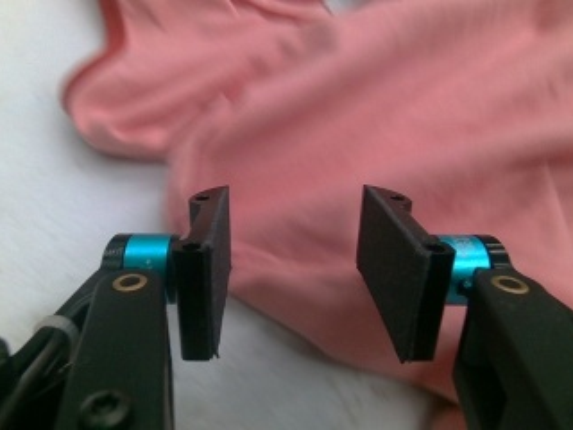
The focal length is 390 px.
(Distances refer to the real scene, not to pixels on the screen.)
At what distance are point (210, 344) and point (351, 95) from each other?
0.101m

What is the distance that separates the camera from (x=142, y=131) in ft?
0.447

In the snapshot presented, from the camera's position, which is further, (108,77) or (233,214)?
(108,77)

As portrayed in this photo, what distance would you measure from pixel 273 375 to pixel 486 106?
0.124m

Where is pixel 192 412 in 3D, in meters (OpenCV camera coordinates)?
(-0.026, 0.054, 0.105)

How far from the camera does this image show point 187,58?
159 millimetres

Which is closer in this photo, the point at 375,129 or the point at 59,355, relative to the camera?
the point at 59,355

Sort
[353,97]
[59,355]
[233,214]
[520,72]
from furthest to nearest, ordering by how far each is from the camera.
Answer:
[520,72] → [353,97] → [233,214] → [59,355]

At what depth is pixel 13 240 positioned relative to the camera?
0.388 feet

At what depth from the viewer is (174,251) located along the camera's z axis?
0.237 feet

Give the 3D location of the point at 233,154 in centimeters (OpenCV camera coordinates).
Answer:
(-1.7, -1.9, 12.3)

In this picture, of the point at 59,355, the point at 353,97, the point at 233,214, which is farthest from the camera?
the point at 353,97

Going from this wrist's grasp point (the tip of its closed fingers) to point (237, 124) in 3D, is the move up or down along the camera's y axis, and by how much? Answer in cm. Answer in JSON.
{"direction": "up", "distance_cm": 3.7}

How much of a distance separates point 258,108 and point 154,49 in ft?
0.229

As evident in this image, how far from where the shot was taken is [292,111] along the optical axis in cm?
13.2

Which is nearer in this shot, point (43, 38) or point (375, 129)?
point (375, 129)

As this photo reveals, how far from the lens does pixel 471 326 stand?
0.234 ft

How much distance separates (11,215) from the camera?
0.123m

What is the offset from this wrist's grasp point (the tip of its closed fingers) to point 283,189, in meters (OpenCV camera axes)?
(-0.003, -0.015, 0.004)

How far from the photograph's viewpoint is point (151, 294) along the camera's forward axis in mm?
66

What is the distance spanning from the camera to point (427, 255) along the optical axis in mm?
70

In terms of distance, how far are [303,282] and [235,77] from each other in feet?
0.296

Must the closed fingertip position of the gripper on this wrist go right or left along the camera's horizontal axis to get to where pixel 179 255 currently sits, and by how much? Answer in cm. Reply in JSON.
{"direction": "left", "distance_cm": 2.2}

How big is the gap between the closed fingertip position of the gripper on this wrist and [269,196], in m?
0.015

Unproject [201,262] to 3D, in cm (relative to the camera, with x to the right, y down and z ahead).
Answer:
(-1.6, 0.9, 7.2)

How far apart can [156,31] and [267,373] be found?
154 millimetres

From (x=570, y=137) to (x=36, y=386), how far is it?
166 mm
